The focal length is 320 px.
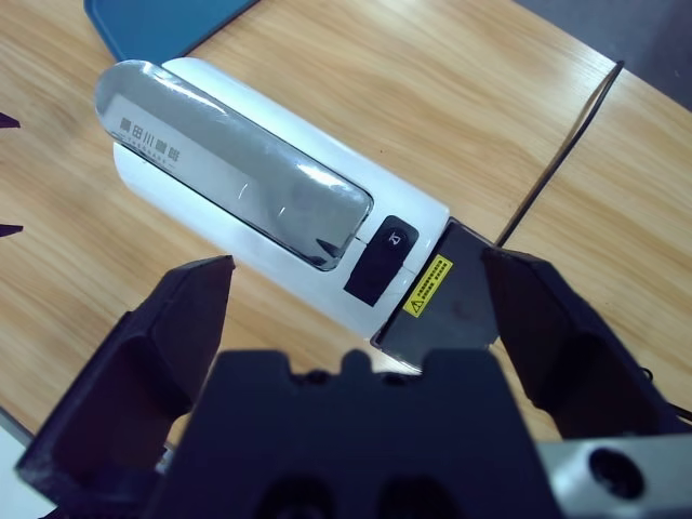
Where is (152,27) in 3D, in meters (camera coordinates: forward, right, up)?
(0.406, -0.261, 0.320)

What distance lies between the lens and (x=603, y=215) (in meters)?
0.376

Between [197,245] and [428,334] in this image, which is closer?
[428,334]

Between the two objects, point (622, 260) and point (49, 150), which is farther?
point (49, 150)

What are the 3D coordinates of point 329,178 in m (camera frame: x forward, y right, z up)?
(0.173, -0.014, 0.052)

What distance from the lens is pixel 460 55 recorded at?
0.389 m

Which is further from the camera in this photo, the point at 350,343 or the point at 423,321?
the point at 350,343

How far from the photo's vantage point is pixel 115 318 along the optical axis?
1.333ft

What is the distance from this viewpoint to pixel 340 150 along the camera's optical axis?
0.188 meters

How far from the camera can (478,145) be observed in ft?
1.267

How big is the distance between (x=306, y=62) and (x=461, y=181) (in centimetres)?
24.2

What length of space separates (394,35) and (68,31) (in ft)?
1.443

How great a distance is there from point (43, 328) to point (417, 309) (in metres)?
0.491

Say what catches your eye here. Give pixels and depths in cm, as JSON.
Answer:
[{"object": "machine", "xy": [250, 207], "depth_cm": 17.5}]

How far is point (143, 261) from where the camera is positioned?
40.5 centimetres

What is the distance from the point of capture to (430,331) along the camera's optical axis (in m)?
0.223

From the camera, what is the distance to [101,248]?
408 millimetres

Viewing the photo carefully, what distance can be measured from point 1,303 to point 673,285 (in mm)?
854
